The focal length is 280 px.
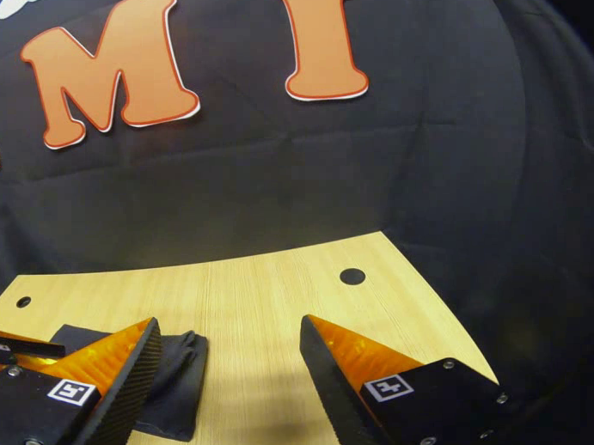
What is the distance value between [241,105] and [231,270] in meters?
0.41

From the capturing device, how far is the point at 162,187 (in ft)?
1.67

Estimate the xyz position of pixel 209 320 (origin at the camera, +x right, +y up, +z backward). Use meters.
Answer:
(-0.157, -0.215, -0.483)

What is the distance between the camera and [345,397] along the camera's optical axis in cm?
8.9

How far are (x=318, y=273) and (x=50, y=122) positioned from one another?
69.3 cm

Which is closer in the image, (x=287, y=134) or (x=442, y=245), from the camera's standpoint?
(x=287, y=134)

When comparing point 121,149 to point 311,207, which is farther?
point 311,207

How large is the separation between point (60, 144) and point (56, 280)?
1.560 ft

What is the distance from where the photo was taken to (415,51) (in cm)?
42.7

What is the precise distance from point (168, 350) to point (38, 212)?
542 millimetres

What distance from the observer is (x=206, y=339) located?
1.420ft

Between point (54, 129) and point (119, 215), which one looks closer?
point (54, 129)

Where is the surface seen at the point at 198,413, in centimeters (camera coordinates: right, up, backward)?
(-11.6, -32.3, -29.6)

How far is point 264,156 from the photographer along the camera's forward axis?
1.680 feet

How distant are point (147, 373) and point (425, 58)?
26.52 inches

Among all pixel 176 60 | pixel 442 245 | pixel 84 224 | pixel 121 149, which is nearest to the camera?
pixel 176 60

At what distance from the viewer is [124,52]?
329 mm

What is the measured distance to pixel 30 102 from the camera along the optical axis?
32.5 cm

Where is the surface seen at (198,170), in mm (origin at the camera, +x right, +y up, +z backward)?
(-188, 114, -503)

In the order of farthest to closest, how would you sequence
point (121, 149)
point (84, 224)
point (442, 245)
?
point (442, 245)
point (84, 224)
point (121, 149)

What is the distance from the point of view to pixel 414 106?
50.5 centimetres

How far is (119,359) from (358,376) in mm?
106

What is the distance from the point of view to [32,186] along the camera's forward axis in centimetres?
44.2
